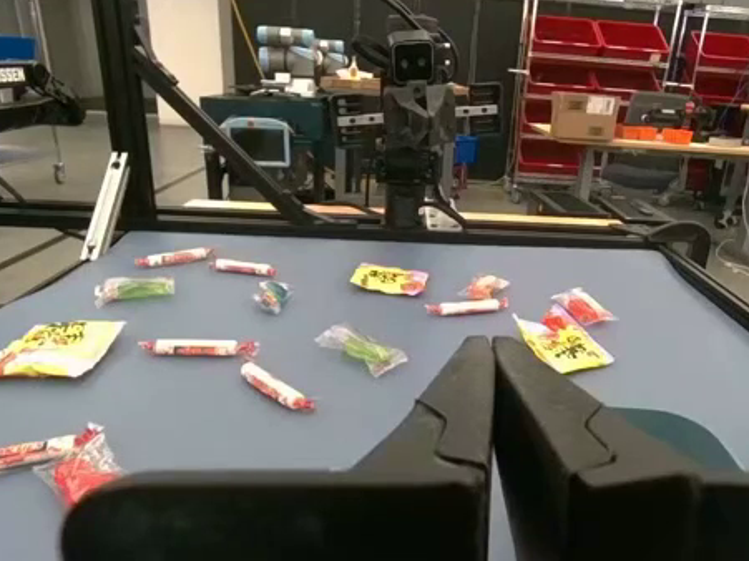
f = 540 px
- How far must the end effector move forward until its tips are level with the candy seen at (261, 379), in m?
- Around 0.248 m to go.
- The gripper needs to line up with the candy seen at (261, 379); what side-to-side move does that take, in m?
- 0.147 m left to line up with the candy seen at (261, 379).
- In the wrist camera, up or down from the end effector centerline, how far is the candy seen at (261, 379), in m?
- A correction of 0.164 m down.
